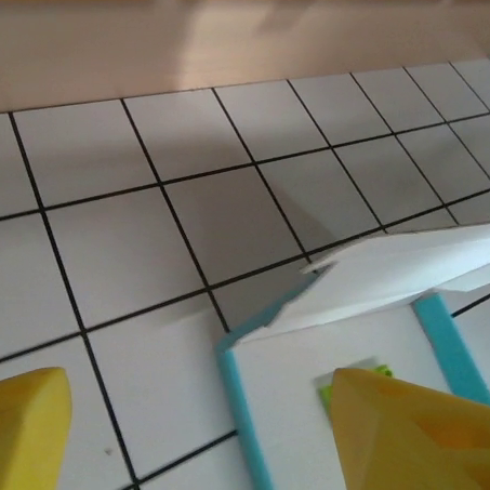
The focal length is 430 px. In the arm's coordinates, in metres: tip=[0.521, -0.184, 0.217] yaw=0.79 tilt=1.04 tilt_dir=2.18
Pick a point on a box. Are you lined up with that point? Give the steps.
Box: pixel (335, 328)
Going straight down, the gripper lands at: (98, 454)
Gap right in the picture ≈ 0.181 m
Gap up in the picture ≈ 0.097 m
Picture right, in the arm's axes = (cos(yaw), sin(yaw)) = (cos(0.79), sin(0.79)) = (0.704, 0.710)
Picture up, in the arm's axes = (-sin(yaw), cos(yaw)) = (-0.710, 0.704)
Move = gap right * picture right + gap up * picture up = 0.181 * (0.704, 0.710) + 0.097 * (-0.710, 0.704) = (0.059, 0.197) m
New position = tip + move = (0.521, -0.184) + (0.059, 0.197) = (0.580, 0.013) m
Length of the move = sqrt(0.059^2 + 0.197^2) = 0.206 m
Lined up (within 0.02 m)? 0.206 >= 0.02, so no
